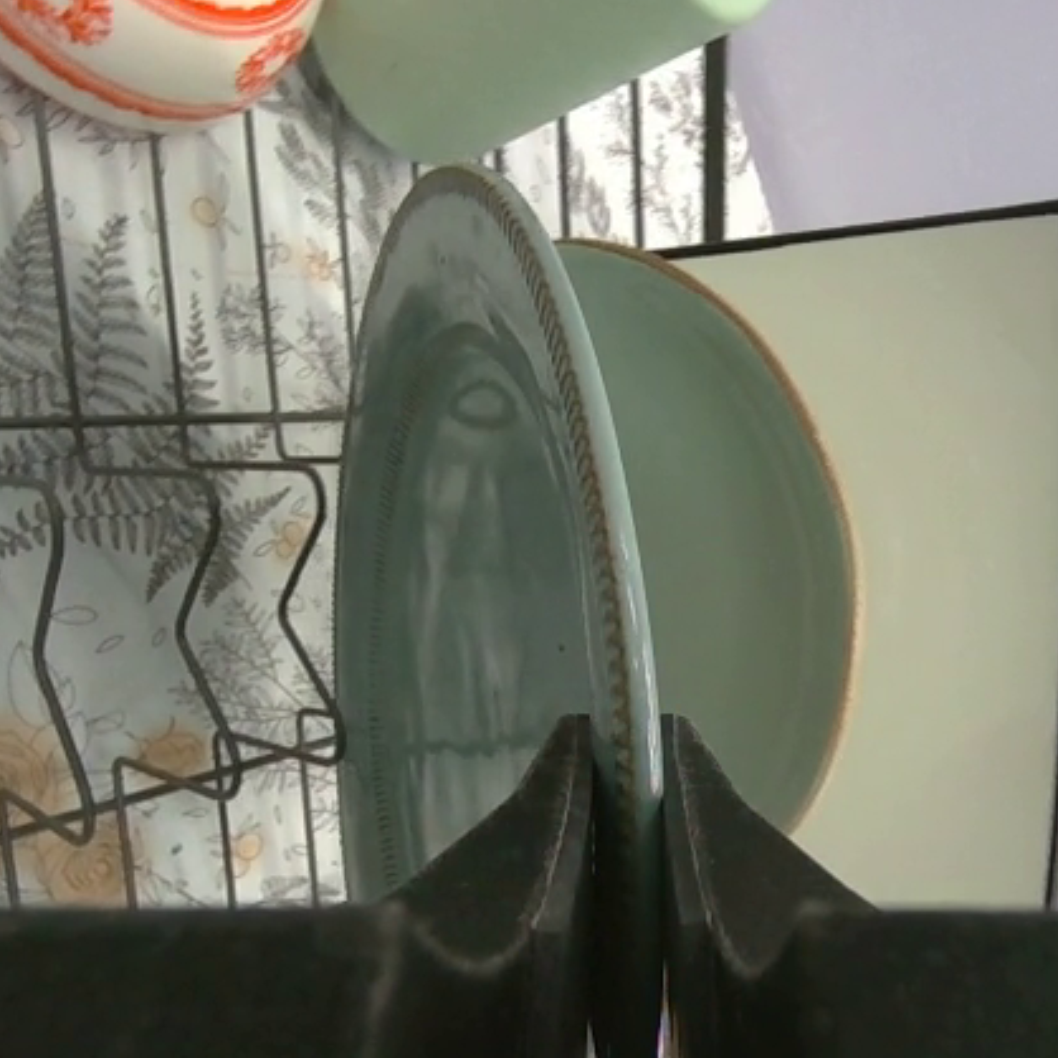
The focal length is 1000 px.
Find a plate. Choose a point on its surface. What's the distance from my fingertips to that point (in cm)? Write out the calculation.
Where the fingertips would meet: pixel (632, 736), depth ≈ 14.9 cm
Plate: pixel (745, 532), depth ≈ 23.7 cm
Forward = object depth − fingertip depth = 23.7 − 14.9 = 8.8 cm
Right of the fingertips ≈ 2.6 cm
Down from the fingertips ≈ -3.7 cm
Straight-line distance = √(forward² + right² + down²) = √(8.8² + 2.6² + (-3.7)²) = 9.9 cm
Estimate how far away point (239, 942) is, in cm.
3.4
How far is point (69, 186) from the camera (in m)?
0.281
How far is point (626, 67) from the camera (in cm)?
28.2
